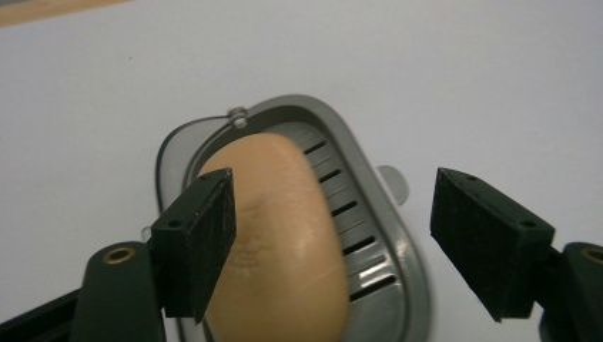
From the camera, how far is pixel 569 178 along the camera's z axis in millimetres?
189

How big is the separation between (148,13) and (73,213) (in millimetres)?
189

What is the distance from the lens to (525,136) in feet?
0.674

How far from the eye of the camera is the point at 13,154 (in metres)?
0.196

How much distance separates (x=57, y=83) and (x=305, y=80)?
18.4 centimetres

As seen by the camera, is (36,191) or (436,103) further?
(436,103)

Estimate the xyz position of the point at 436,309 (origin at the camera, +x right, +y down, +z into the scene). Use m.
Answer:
(0.066, 0.068, 0.151)

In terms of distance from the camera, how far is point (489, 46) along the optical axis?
0.828 feet

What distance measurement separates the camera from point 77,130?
206 mm

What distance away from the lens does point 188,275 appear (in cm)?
6.6

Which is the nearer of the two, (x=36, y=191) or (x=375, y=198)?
(x=375, y=198)

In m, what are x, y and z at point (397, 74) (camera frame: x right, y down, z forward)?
(0.072, -0.073, 0.234)

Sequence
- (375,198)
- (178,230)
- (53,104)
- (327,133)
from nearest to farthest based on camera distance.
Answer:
(178,230) < (375,198) < (327,133) < (53,104)

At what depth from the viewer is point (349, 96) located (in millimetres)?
223

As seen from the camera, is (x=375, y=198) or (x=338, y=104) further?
(x=338, y=104)

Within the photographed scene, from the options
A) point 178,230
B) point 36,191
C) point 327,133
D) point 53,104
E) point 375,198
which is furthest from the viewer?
point 53,104

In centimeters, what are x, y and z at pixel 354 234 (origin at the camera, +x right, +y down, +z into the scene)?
(2.1, 2.5, 12.4)

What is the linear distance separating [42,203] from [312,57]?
0.204m

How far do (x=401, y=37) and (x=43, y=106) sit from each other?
0.276 m

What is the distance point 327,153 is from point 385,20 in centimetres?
18.3

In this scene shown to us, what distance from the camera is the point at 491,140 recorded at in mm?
203

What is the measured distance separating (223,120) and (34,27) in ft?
0.780

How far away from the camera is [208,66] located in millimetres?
238
